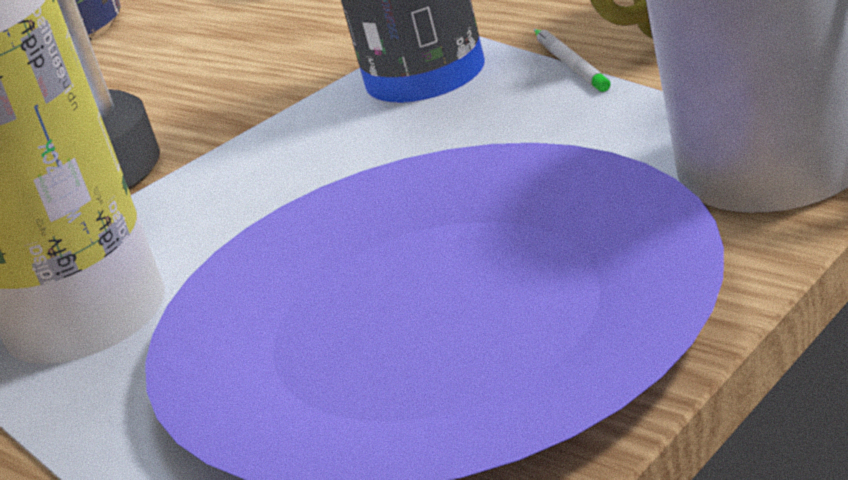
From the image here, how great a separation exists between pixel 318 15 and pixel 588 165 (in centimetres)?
30.9

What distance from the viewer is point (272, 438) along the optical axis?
23.72 inches

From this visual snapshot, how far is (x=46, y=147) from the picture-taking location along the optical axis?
65.8 centimetres

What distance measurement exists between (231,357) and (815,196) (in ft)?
0.819

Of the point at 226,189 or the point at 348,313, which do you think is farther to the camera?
the point at 226,189

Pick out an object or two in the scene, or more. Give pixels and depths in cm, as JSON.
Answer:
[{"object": "pen", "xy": [573, 60], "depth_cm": 82.1}]

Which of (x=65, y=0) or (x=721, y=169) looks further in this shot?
(x=65, y=0)

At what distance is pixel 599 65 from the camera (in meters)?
0.830

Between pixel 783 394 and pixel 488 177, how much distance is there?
3.808ft

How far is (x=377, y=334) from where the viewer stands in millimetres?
658

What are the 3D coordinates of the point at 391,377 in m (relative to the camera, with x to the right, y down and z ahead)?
(-0.013, 0.053, 0.630)

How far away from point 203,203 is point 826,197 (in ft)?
0.993

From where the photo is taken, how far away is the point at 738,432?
1775 millimetres

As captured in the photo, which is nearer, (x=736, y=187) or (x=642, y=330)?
(x=642, y=330)

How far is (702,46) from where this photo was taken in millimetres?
644

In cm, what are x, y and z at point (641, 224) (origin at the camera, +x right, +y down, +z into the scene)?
(9.0, -0.6, 66.8)

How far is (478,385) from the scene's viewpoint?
0.613m

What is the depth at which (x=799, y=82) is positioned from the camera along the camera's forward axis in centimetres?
64.4
